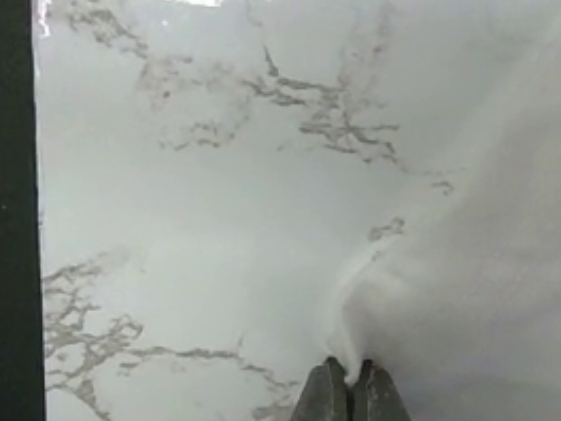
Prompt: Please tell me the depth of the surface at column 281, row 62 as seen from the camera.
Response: ~12.8cm

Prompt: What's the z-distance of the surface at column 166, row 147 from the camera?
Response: ~13.5cm

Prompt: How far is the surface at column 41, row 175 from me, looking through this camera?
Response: ~14.0cm

